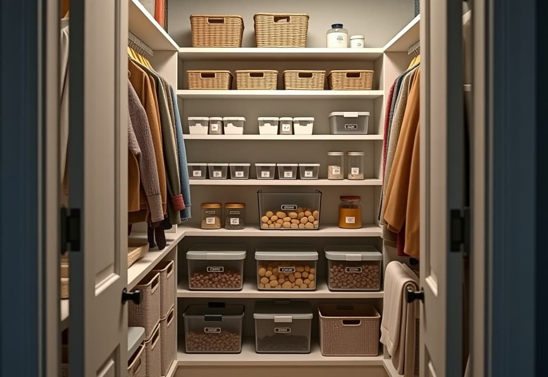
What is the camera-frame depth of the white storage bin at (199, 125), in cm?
340.4
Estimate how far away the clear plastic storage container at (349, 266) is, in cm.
333.0
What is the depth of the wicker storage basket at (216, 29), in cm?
333.4
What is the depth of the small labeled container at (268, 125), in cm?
343.6
